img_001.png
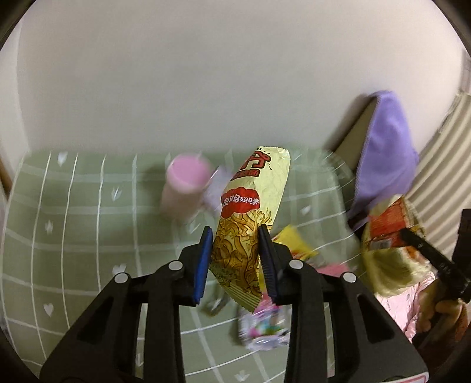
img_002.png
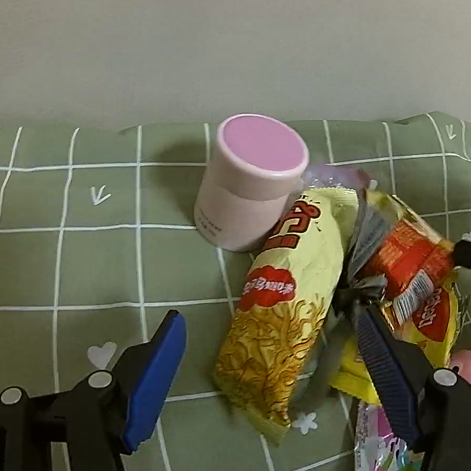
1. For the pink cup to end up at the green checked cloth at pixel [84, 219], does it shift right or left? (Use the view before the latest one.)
left
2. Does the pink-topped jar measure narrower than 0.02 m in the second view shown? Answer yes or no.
no
